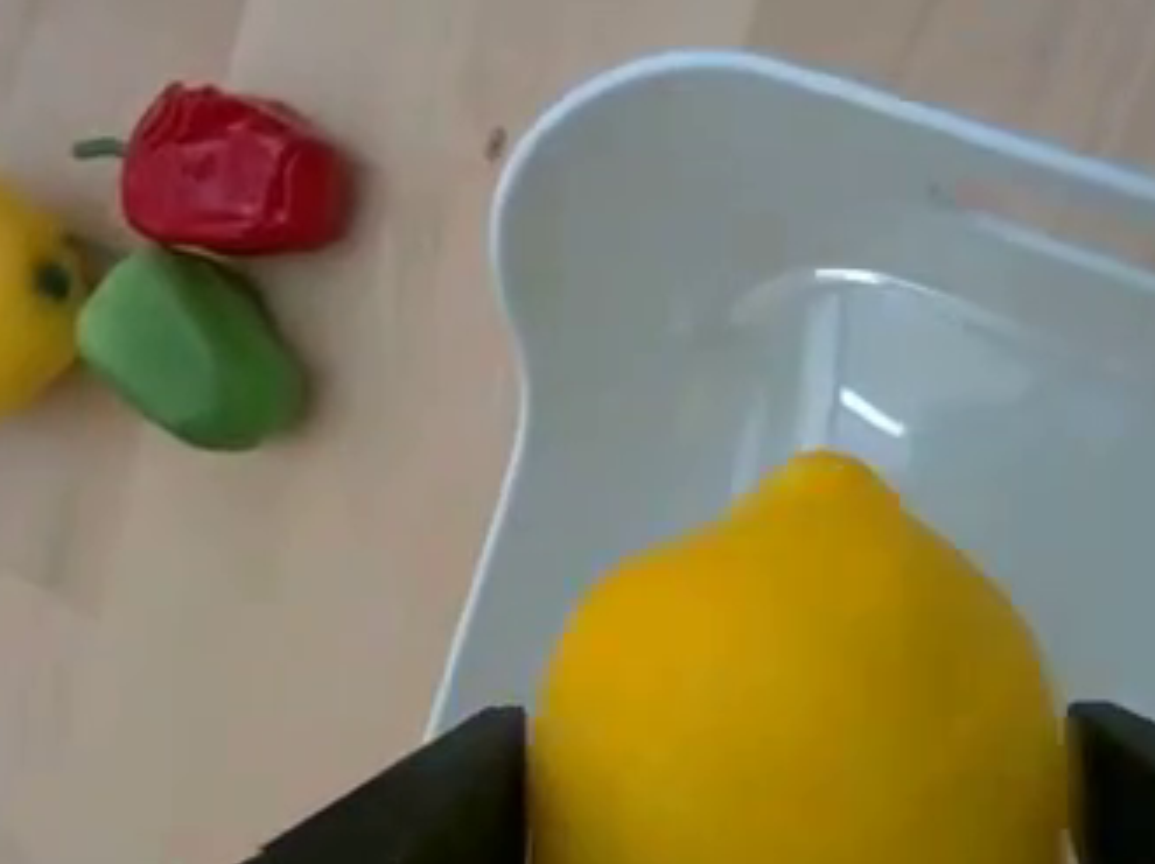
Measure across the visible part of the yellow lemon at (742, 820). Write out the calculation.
Real size ≈ 4.6 cm
Edges: (531, 817), (1070, 827)
Size in the image = √((1070 - 531)² + (827 - 817)²) = 539 px
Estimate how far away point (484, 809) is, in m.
0.091
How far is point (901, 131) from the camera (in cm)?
17.9
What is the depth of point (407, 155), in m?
0.200
